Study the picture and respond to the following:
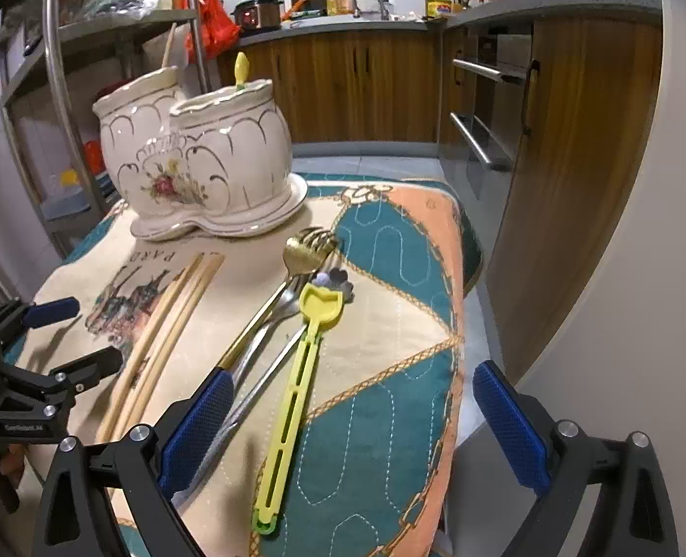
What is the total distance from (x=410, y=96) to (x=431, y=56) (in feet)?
0.829

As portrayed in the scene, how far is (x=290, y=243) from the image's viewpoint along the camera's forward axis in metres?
0.191

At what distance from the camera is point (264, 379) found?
0.145 metres

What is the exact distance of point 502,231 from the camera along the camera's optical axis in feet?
1.989

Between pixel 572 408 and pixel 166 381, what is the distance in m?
0.279

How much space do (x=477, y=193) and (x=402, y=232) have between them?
27.91 inches

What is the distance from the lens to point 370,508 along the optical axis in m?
0.096

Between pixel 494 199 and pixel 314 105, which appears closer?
pixel 494 199

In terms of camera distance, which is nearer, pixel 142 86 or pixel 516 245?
pixel 142 86

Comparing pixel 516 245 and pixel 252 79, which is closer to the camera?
pixel 516 245

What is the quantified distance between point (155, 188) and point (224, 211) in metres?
0.067

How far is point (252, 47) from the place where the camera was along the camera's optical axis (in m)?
1.190

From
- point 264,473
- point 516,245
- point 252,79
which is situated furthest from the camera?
point 252,79

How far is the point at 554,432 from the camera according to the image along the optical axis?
2.28 inches

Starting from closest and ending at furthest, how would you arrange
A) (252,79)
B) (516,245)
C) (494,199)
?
(516,245), (494,199), (252,79)

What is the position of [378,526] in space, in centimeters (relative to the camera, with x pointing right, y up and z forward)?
(1.3, -10.0, 9.0)

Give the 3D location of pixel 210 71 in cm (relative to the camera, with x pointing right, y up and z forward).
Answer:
(-73.6, 113.0, 123.4)

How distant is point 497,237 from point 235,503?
708 millimetres

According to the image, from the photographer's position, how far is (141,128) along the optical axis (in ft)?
0.547

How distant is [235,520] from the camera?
0.093m

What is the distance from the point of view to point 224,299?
19.2cm

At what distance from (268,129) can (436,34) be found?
4.839 feet

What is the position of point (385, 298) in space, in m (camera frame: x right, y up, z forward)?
(0.025, -0.012, 0.178)
